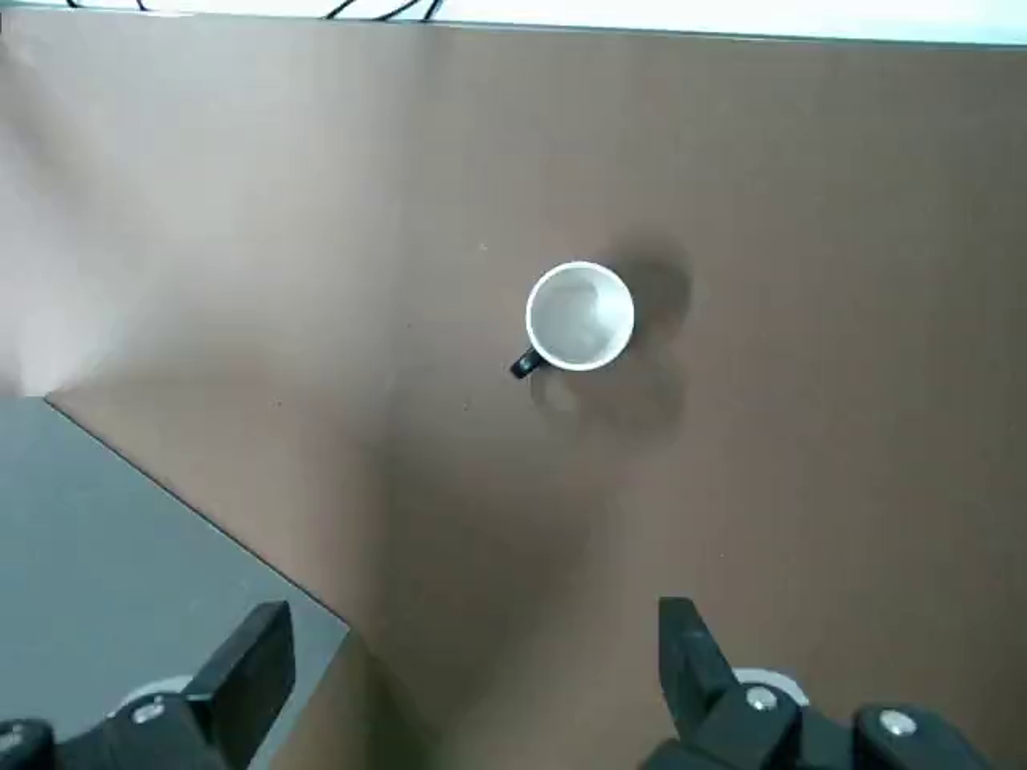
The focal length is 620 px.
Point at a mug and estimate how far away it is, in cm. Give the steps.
Location: (580, 313)
Edge pixels: (572, 262), (572, 369)
Size in the image = 369 − 262 = 107 px
Actual size ≈ 10.0 cm
Depth = focal length × actual size ÷ size in the image = 620 × 10.0 ÷ 107 = 57.9 cm
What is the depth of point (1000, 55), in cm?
61.4
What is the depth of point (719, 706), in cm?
9.8
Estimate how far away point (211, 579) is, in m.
0.56
